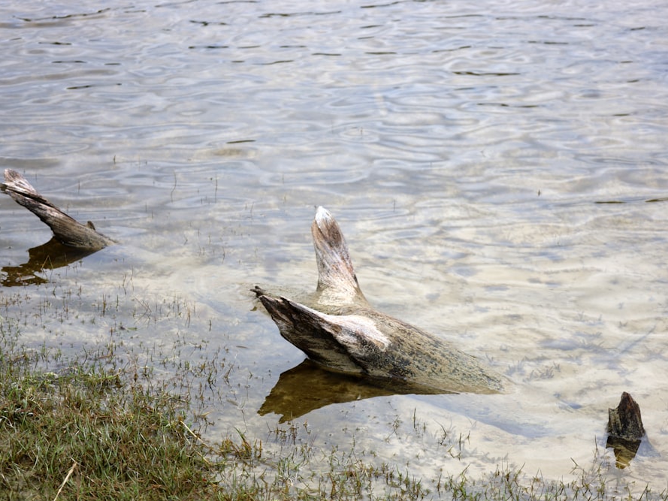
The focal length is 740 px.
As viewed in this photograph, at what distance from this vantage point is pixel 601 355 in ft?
22.3

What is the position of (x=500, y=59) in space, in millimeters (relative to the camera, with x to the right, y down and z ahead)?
(3967, -4559, 17604)

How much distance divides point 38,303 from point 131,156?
5.41 m

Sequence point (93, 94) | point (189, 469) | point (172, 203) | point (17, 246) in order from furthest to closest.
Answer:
point (93, 94) → point (172, 203) → point (17, 246) → point (189, 469)

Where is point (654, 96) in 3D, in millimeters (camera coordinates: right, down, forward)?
(6437, -3091, 14731)

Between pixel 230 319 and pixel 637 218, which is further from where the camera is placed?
pixel 637 218

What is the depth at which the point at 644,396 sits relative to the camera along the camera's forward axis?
6142 millimetres

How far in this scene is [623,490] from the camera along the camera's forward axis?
478 cm

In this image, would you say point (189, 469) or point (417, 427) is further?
point (417, 427)

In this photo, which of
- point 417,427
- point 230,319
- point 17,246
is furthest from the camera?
point 17,246

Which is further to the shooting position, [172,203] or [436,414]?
[172,203]

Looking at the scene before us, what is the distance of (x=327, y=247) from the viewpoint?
7323 mm

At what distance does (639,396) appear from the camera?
6.14 metres

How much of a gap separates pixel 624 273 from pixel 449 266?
197 cm

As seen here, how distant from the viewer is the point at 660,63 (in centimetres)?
1682

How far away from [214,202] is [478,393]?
557cm

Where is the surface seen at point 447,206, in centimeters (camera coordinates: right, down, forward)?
(159, -61, 1036)

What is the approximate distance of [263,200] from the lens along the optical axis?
1059 cm

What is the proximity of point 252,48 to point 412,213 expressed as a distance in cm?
1036

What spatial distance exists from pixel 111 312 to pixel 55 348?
3.00 ft

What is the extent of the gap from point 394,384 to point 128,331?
2482 millimetres

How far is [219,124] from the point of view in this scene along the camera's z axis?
45.3 ft

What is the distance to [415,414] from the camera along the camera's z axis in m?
5.67
